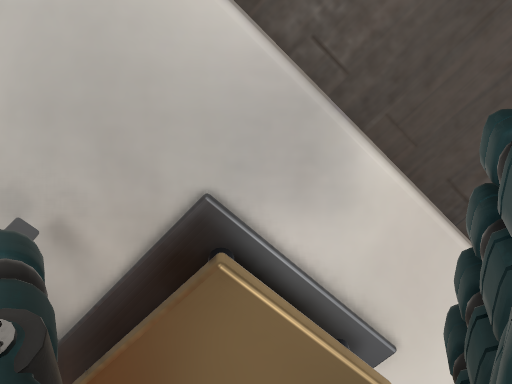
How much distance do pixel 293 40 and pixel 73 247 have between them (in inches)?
38.28

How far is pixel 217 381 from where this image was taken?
288mm

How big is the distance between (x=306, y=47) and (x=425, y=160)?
0.49 metres

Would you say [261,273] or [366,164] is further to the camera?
[261,273]

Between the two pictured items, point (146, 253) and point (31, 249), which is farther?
point (146, 253)

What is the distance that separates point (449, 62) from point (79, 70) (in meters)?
1.15

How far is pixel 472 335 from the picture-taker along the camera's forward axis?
14.1cm

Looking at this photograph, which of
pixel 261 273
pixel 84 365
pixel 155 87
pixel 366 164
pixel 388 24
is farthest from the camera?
pixel 388 24

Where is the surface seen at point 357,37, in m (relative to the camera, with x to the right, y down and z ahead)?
(0.265, -0.404, 1.146)

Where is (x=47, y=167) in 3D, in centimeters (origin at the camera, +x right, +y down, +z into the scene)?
(-13.3, -1.6, 28.0)

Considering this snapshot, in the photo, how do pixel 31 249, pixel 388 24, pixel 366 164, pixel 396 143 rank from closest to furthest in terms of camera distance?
pixel 31 249, pixel 366 164, pixel 388 24, pixel 396 143

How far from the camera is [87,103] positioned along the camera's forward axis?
26.4 centimetres

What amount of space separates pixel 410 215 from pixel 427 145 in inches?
41.77

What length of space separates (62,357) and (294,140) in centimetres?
24.4

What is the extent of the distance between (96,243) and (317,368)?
0.17m

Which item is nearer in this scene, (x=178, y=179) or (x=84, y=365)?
(x=178, y=179)

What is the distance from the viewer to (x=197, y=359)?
10.99 inches

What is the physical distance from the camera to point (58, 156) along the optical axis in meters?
0.28

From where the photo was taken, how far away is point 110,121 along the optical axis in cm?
26.9

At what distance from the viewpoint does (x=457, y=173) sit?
51.71 inches

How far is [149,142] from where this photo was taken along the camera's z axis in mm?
275

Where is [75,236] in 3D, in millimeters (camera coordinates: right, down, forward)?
(-124, 31, 302)

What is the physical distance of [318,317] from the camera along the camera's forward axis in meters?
0.33
